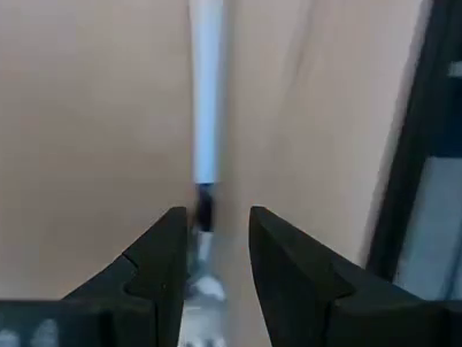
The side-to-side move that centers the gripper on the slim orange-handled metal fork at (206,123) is 0.5 cm left.
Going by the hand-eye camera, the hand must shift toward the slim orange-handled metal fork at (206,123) up.
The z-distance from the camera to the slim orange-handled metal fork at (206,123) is 11.5 cm.
